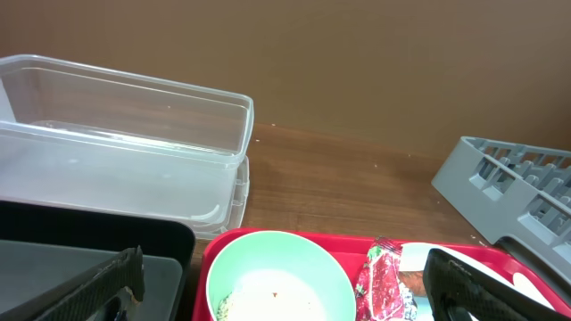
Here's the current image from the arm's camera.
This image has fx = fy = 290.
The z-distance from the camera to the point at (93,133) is 43cm.
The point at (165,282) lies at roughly 26cm from the camera.
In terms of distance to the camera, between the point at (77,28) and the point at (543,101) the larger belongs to the point at (543,101).
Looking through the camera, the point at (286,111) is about 61cm away.
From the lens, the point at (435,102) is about 62cm away.
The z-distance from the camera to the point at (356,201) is 44cm.
